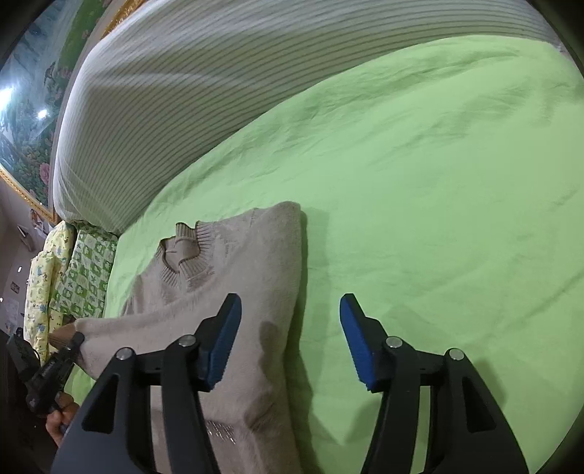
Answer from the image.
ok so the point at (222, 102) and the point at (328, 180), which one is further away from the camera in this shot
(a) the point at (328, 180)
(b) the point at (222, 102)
(b) the point at (222, 102)
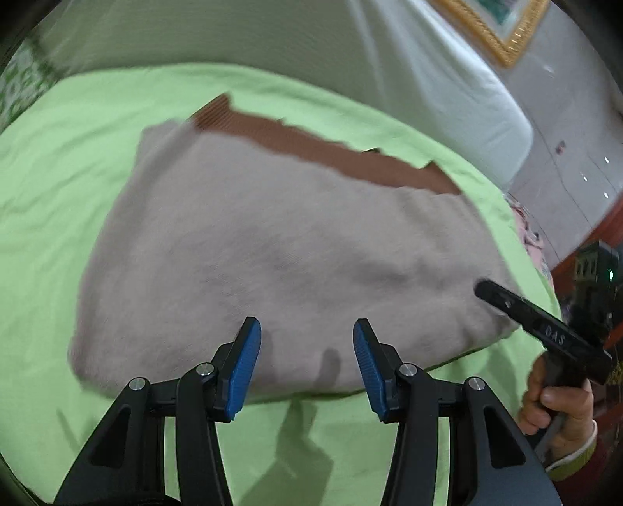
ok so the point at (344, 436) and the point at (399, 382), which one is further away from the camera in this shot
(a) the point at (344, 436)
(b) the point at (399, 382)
(a) the point at (344, 436)
